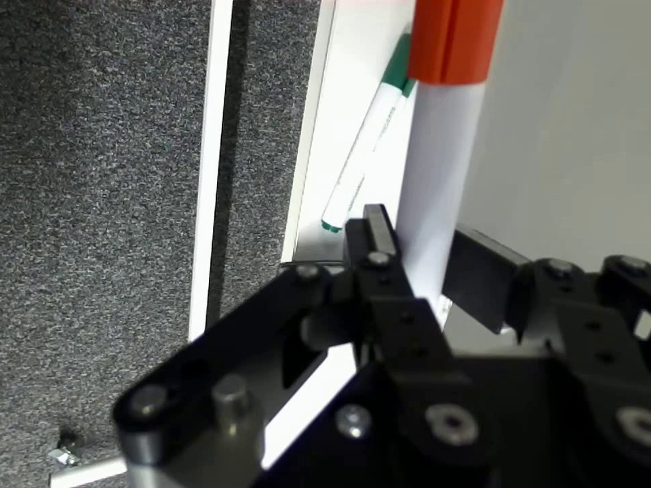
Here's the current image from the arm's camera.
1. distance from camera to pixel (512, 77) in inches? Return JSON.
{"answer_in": 18.7}
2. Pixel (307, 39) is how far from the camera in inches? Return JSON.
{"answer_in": 38.1}
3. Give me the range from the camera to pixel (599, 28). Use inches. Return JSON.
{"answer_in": 18.5}
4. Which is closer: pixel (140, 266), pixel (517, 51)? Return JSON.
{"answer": "pixel (517, 51)"}
